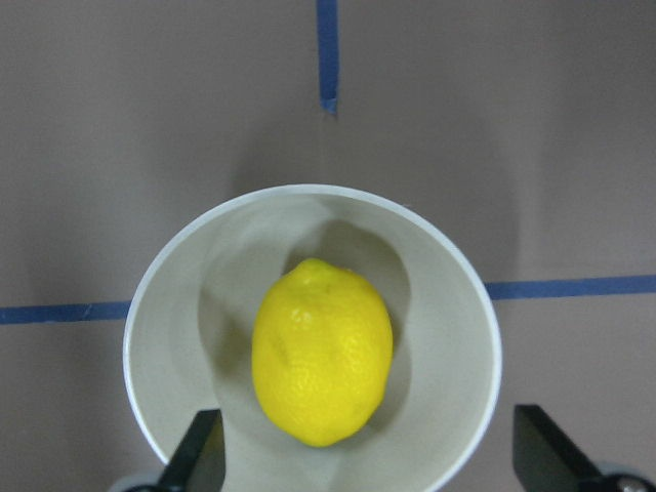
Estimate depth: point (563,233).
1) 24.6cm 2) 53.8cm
1)
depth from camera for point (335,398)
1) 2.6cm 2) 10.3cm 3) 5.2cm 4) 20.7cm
4)
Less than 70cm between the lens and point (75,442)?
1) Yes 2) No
1)
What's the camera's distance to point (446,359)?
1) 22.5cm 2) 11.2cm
1)
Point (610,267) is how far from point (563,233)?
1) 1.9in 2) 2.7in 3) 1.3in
3)
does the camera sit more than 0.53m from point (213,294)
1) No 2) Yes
1)
